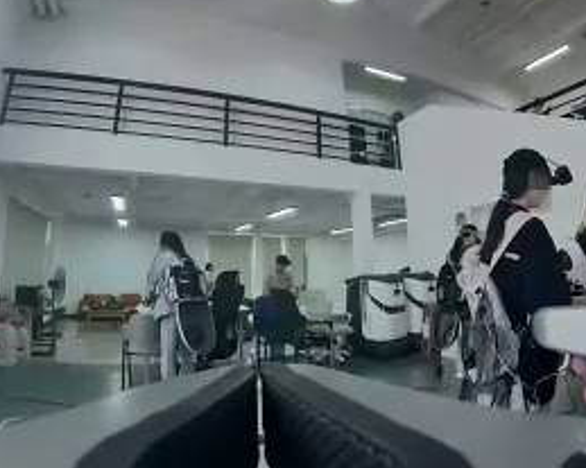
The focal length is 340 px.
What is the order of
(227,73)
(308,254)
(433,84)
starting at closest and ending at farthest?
1. (227,73)
2. (433,84)
3. (308,254)

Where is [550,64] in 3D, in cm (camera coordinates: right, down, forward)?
(603.1, -364.5, 638.9)

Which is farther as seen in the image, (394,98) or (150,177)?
(394,98)

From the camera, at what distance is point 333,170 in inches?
188.16

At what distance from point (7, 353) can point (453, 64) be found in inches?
333.81

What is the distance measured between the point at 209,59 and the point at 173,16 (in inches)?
35.55

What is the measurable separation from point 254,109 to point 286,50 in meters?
1.245

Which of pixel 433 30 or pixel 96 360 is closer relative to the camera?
pixel 96 360

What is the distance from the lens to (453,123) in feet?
14.052

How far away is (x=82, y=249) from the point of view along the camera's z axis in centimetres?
614.8

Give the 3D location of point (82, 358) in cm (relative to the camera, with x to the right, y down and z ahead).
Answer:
(-271.6, 172.8, 393.9)

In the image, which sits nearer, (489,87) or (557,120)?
(557,120)

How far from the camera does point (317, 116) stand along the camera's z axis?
4890 mm

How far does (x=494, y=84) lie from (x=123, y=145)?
7.559 metres

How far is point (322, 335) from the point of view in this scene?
3.363 metres

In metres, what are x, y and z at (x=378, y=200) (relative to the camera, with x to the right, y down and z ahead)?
(1.389, -0.529, 5.461)

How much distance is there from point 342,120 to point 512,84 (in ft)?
16.846

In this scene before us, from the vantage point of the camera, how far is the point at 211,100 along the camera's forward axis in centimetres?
424.9

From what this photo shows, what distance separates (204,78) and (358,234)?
3.094 meters

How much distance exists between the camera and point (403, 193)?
206.39 inches

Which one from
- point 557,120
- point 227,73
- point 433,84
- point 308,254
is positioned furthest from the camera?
point 308,254

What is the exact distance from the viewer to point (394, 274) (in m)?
4.168

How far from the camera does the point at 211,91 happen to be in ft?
13.677
